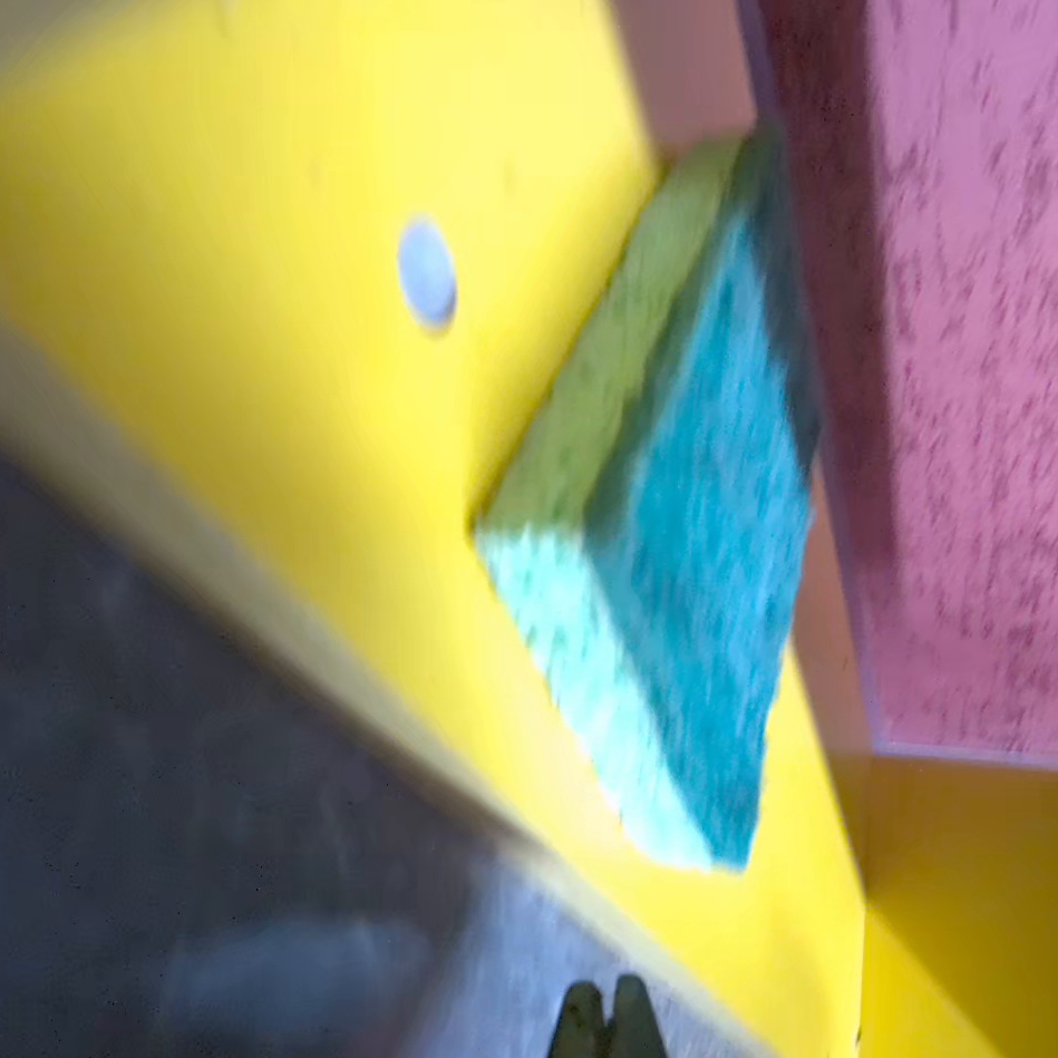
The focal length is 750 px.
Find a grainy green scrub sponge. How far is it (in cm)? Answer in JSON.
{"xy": [647, 518], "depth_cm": 9.0}
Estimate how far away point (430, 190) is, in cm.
7.9
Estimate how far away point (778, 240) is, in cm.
14.1
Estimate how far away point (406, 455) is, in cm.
7.6
